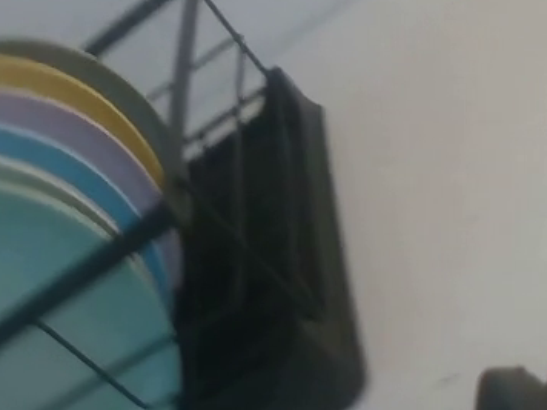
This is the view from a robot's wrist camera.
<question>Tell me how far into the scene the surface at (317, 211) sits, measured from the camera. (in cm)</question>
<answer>Approximately 52.1 centimeters</answer>
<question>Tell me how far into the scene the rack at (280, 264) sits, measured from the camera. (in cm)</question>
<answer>Approximately 45.9 centimeters</answer>
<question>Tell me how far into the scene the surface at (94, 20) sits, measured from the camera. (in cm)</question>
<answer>Approximately 78.1 centimeters</answer>
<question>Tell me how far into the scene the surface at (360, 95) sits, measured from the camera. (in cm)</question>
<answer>Approximately 64.2 centimeters</answer>
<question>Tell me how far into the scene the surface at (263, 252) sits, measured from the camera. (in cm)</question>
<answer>Approximately 48.0 centimeters</answer>
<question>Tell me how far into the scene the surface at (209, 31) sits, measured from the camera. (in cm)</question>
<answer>Approximately 77.1 centimeters</answer>
